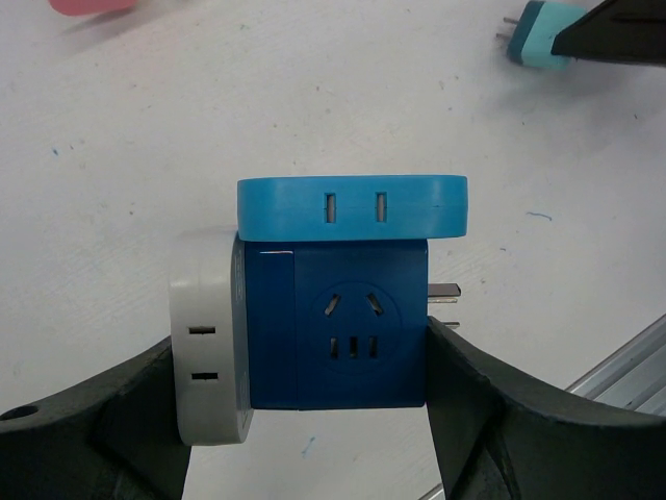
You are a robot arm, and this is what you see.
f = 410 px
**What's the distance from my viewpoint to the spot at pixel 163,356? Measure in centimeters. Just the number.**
10.4

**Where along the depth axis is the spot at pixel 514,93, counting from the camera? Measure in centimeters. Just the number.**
33.8

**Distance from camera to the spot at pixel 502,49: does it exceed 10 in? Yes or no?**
yes

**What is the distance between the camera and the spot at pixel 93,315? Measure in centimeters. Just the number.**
27.1

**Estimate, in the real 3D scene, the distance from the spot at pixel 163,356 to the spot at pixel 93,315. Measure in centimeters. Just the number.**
20.6

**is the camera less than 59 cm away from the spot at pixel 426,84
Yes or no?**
yes

